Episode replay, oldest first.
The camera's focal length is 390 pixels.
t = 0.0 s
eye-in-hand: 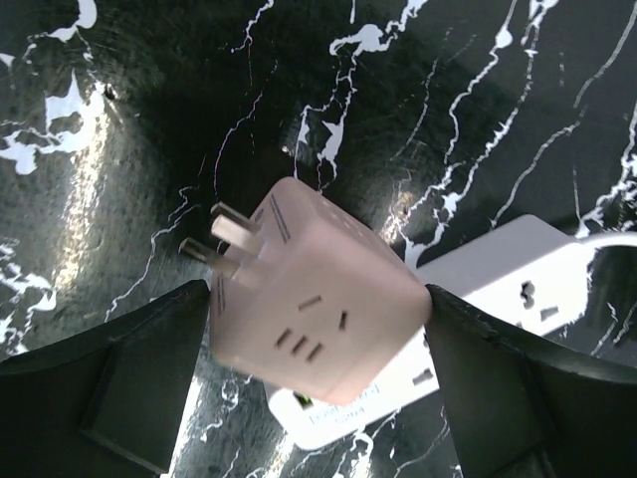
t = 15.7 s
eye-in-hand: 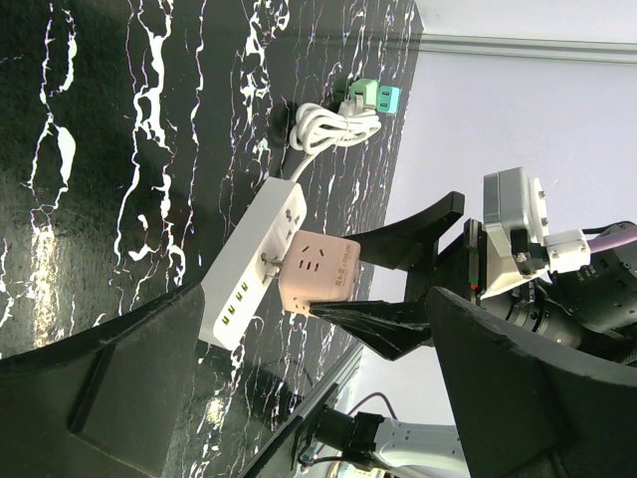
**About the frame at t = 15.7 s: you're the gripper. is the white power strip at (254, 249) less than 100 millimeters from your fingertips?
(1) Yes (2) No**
2

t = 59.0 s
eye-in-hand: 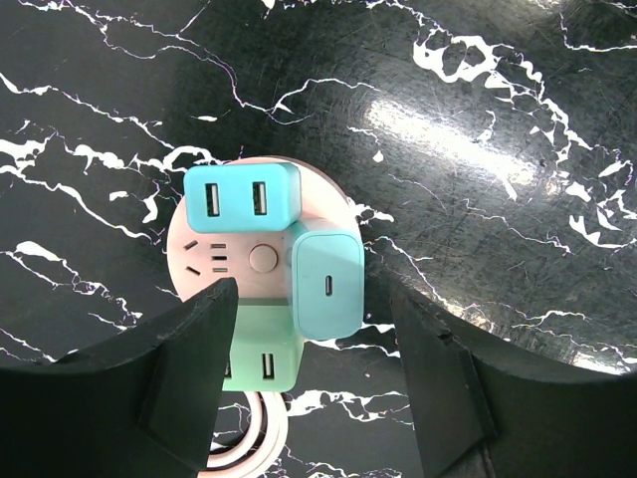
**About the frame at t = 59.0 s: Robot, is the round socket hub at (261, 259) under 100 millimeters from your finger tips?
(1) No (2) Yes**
2

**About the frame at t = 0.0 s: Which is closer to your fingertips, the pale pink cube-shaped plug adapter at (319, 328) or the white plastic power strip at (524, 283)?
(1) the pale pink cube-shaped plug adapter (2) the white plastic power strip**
1

